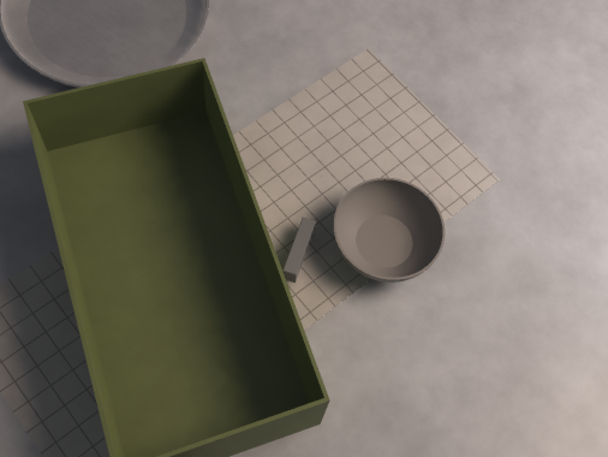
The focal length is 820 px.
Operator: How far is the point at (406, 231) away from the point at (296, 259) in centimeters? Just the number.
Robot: 13.2
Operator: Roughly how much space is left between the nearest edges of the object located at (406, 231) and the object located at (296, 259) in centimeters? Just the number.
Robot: 2.1
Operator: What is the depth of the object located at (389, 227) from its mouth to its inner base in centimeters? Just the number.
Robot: 3.7
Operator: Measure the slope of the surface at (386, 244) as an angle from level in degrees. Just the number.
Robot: 0
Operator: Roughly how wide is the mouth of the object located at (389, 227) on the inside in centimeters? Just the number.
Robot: 11.4
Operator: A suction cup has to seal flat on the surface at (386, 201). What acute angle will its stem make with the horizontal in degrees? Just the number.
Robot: 47
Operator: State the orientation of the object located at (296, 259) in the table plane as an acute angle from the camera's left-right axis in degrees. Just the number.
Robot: 72
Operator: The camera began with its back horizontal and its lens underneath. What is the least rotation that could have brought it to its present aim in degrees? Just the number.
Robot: 25
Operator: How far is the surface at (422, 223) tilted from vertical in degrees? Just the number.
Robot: 45
